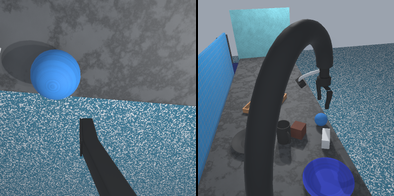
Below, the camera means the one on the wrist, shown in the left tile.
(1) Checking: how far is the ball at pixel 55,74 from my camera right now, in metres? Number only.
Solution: 0.179
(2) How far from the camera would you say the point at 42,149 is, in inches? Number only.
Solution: 56.8
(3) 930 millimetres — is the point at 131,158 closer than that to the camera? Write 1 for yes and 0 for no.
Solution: 0
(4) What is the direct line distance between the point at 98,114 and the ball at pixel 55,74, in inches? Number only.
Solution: 44.6
